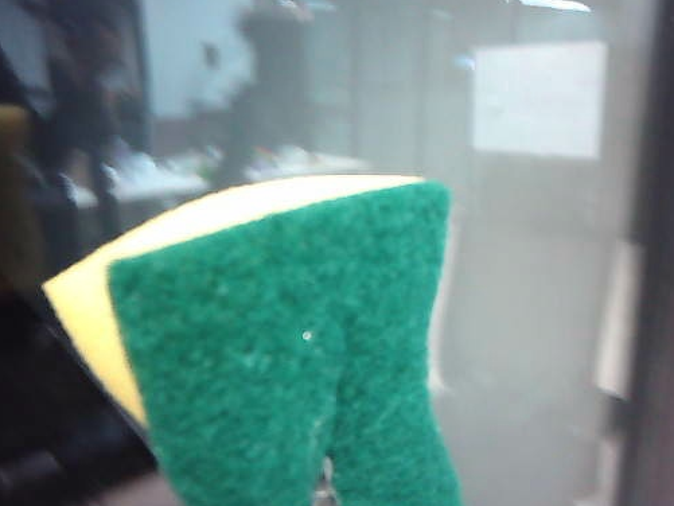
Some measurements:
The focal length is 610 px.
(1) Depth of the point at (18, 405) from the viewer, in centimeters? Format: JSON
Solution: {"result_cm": 115.7}
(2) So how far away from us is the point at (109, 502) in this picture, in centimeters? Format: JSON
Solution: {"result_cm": 95.8}
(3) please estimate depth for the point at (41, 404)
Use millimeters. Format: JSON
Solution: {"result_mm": 1176}
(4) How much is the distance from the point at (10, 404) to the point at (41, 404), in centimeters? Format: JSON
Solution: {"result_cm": 5.2}
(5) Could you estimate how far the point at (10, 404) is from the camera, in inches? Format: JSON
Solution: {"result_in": 45.4}
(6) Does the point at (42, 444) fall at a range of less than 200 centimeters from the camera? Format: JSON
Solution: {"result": true}
